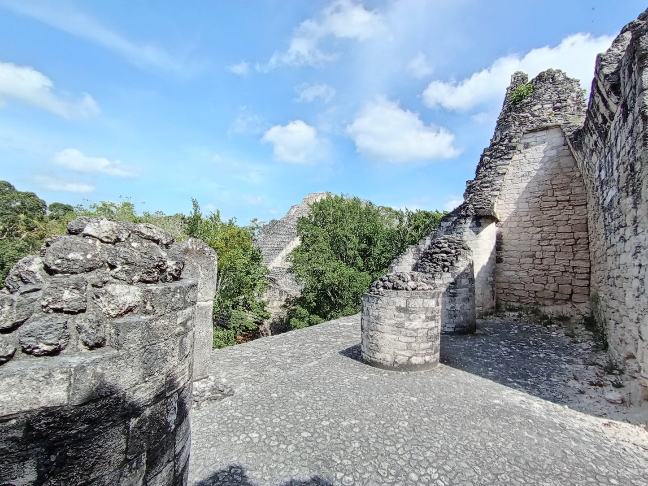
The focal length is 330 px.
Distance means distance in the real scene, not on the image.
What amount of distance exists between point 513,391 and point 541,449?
4.85ft

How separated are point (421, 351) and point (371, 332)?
2.92 ft

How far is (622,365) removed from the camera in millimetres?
5137

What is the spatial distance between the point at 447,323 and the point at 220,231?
12190 mm

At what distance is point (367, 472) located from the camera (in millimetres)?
3162

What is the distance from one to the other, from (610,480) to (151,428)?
398cm

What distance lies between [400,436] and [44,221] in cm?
3551

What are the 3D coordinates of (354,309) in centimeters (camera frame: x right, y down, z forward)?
(153, 333, 1667)

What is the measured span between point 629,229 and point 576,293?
4702mm

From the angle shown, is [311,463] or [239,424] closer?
[311,463]

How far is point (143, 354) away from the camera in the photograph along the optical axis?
1.73 meters

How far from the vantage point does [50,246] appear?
174 cm

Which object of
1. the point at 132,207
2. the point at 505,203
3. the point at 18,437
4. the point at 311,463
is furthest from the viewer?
the point at 132,207

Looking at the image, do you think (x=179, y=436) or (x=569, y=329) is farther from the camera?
(x=569, y=329)

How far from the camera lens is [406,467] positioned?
3.23m

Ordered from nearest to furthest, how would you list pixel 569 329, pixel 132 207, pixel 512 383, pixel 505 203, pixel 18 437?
pixel 18 437 → pixel 512 383 → pixel 569 329 → pixel 505 203 → pixel 132 207

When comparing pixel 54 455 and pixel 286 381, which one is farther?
pixel 286 381

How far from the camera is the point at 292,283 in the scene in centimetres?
1969

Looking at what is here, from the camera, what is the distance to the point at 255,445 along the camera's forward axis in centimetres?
359

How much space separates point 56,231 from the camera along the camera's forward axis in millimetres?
21203

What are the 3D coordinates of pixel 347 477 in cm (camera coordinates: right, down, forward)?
(22, 218, 309)

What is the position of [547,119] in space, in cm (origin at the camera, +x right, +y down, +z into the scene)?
(654, -362, 973)

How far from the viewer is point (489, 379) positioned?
5.36 metres
